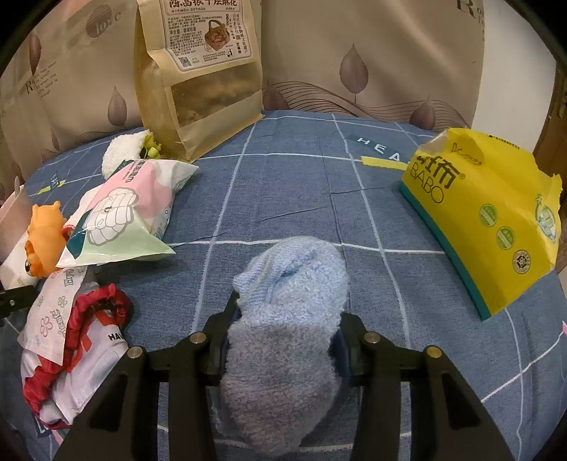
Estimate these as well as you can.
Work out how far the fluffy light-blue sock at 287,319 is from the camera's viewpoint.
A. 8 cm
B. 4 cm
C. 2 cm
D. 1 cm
A
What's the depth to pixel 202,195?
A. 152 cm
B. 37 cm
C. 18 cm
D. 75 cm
C
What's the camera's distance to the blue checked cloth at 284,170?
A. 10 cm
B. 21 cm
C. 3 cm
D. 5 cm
B
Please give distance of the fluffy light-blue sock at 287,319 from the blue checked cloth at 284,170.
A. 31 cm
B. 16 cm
B
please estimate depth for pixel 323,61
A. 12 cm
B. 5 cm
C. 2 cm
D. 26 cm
D
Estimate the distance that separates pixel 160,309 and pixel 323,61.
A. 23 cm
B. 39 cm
B
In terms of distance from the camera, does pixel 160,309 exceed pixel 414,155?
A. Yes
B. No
B
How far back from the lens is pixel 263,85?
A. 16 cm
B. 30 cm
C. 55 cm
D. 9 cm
B
